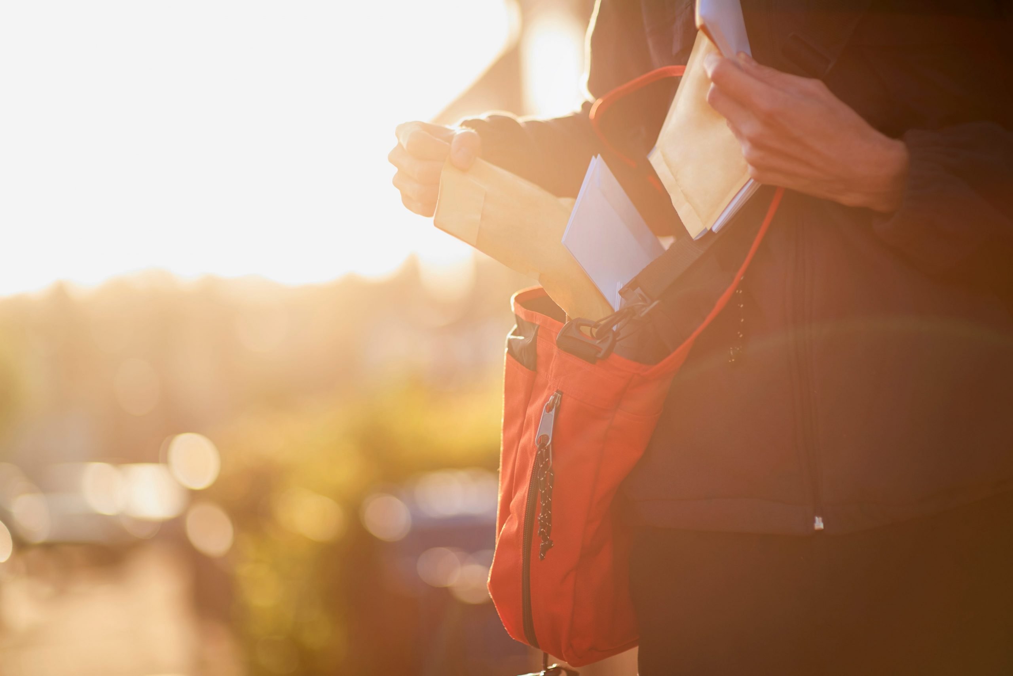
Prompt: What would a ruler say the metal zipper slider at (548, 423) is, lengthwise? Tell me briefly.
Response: Somewhere around 2.2 inches.

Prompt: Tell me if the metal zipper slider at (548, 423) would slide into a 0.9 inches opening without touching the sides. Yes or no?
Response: yes

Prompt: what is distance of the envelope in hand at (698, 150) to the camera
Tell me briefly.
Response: Roughly 34.4 inches.

